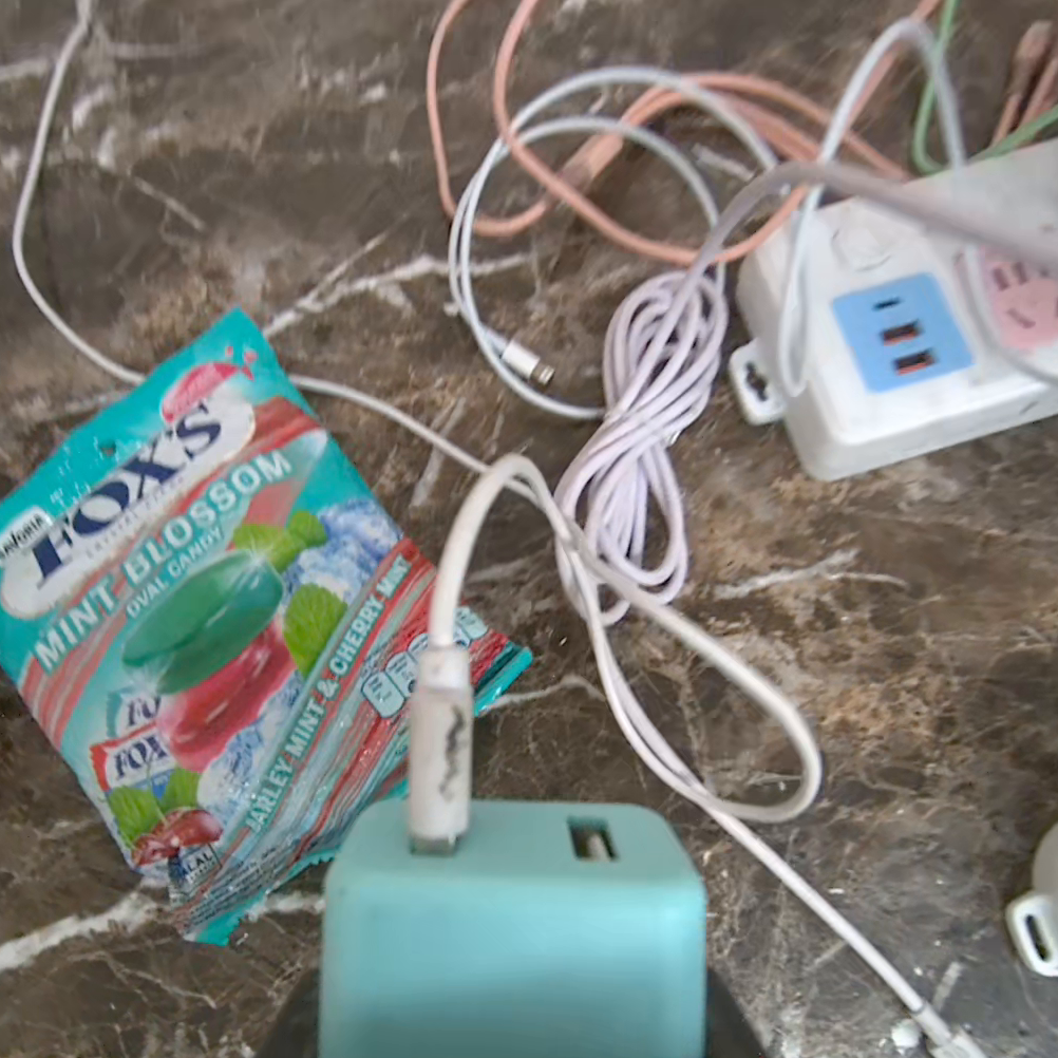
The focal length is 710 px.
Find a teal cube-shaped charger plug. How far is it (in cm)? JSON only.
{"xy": [515, 962], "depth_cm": 7.0}
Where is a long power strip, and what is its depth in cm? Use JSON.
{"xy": [909, 390], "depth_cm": 21.3}
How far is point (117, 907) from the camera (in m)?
0.223
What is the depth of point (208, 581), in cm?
21.6
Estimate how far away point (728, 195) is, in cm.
27.2
